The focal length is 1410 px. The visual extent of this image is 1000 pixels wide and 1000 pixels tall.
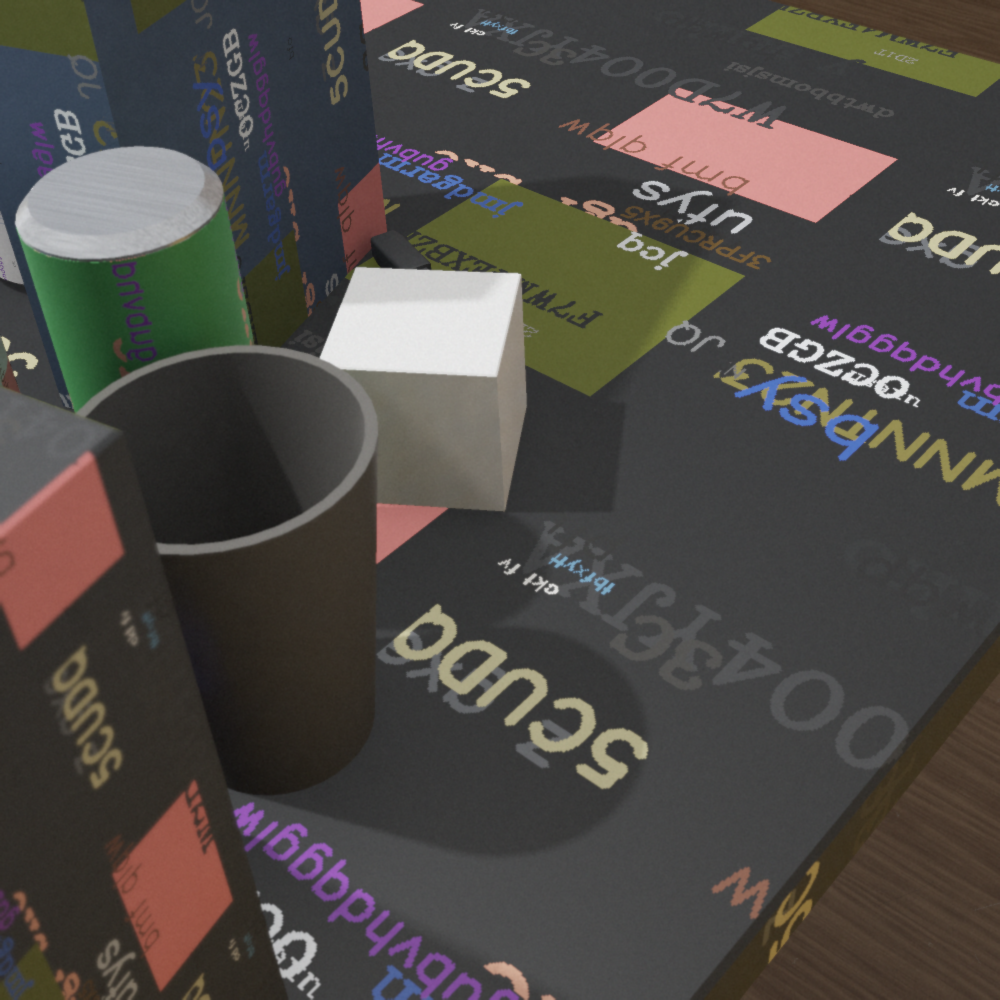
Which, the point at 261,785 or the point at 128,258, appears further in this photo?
the point at 261,785

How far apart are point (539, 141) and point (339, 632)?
0.36 metres

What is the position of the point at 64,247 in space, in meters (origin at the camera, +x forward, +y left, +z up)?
(0.345, 0.107, 0.062)

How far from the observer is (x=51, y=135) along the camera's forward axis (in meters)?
0.43

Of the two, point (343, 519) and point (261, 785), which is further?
point (261, 785)

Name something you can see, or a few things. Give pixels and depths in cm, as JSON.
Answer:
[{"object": "cube", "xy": [437, 380], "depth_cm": 42.8}]

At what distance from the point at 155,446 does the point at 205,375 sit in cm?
2.3

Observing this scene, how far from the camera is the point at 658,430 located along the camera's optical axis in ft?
1.60

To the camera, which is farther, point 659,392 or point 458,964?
point 659,392

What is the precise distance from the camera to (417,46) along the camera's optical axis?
2.394 feet

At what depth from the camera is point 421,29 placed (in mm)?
745

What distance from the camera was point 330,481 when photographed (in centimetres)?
37.3

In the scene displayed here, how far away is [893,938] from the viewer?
120.7cm

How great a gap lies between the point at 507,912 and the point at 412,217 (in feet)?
1.11

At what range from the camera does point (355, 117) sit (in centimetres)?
54.5

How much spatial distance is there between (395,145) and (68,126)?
0.25 meters

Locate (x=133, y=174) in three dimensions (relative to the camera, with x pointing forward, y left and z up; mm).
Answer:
(366, 95, 85)

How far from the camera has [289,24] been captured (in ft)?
1.60
